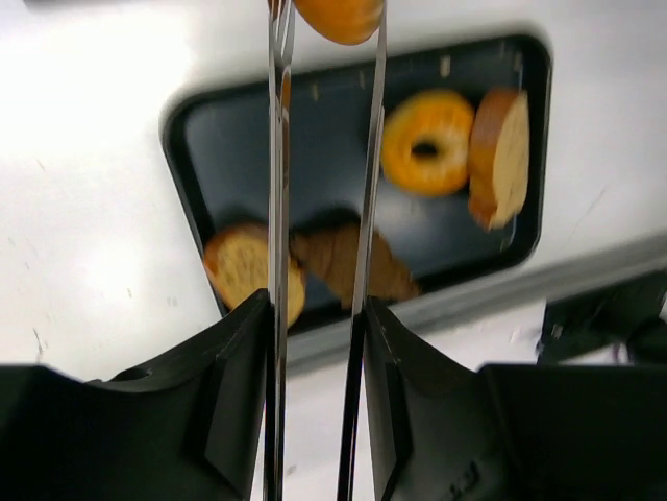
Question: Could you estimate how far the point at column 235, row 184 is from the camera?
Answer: around 351mm

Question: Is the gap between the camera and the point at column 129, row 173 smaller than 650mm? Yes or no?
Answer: yes

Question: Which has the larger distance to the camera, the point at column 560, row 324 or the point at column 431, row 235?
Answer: the point at column 560, row 324

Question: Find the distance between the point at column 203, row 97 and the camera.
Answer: around 307mm

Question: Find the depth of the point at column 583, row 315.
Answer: around 527mm

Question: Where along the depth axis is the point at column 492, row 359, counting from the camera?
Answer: around 528mm

